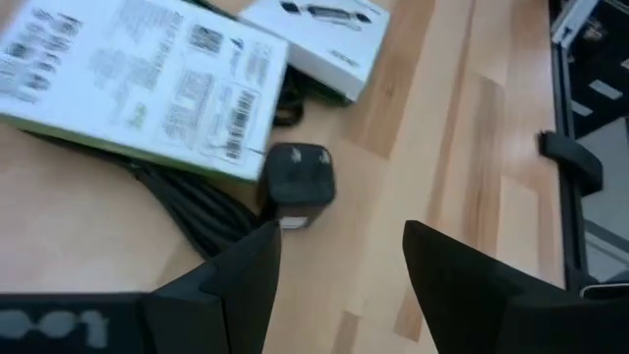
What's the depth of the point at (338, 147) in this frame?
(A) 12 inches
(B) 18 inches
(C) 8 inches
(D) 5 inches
(C) 8 inches
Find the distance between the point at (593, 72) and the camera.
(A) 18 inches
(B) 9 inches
(A) 18 inches
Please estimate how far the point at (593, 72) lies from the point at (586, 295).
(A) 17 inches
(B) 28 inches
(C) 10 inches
(A) 17 inches
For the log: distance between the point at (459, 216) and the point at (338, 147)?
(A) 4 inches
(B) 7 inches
(A) 4 inches
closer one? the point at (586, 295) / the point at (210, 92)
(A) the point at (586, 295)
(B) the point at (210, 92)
(B) the point at (210, 92)
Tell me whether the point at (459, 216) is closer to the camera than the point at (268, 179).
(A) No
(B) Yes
(A) No
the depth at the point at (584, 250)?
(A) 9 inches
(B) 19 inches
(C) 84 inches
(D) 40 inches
(A) 9 inches
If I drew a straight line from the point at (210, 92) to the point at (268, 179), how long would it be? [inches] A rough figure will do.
2 inches
